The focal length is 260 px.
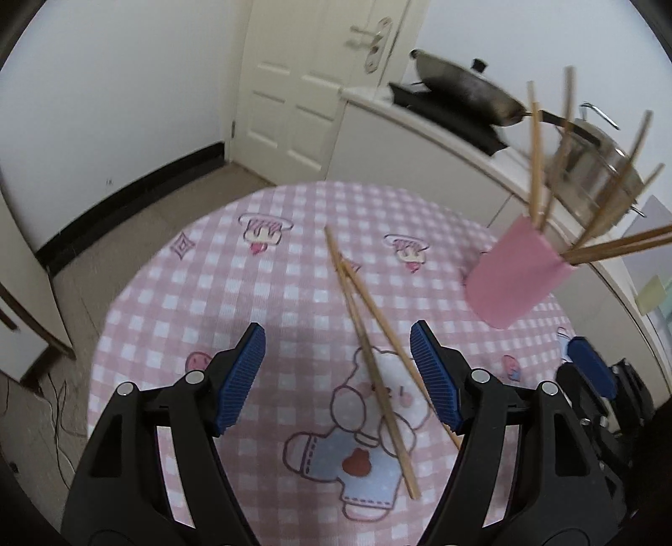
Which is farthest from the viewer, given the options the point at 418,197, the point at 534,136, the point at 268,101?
the point at 268,101

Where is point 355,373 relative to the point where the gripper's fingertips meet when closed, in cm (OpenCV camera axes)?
(1.3, 4.7, 4.3)

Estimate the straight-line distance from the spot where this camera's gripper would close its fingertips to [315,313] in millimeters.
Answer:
70

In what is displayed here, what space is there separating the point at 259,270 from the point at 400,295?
4.95 inches

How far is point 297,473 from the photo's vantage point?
0.384ft

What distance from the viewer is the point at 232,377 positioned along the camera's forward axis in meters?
0.076

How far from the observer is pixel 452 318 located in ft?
0.744

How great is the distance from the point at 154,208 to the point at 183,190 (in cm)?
21.0

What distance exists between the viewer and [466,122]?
42.6cm

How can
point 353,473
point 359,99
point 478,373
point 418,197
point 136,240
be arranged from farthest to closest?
point 136,240, point 359,99, point 418,197, point 353,473, point 478,373

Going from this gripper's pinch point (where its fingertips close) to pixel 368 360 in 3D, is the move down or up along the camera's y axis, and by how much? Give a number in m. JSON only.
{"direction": "down", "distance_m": 0.040}

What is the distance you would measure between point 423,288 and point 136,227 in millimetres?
1343

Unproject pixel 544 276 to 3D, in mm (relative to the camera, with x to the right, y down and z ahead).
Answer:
(178, 16, 172)

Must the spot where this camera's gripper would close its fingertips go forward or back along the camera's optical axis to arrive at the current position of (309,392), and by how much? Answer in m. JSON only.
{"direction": "forward", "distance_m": 0.026}

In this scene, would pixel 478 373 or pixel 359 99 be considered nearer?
pixel 478 373

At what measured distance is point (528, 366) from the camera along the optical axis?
20.7 cm

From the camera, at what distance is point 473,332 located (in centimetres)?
22.2

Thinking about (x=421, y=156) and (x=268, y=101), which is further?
(x=268, y=101)

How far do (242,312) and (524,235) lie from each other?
9.39 inches

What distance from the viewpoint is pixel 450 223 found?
1.090ft

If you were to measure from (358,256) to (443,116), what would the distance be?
0.387m

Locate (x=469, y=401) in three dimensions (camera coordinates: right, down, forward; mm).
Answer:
(41, 44, 64)

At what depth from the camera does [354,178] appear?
22.34 inches

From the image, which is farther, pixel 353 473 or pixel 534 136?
pixel 534 136

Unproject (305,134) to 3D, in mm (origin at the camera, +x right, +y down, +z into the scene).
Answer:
(-158, -598, 1147)

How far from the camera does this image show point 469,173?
0.422 metres

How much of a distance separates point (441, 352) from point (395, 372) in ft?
0.345
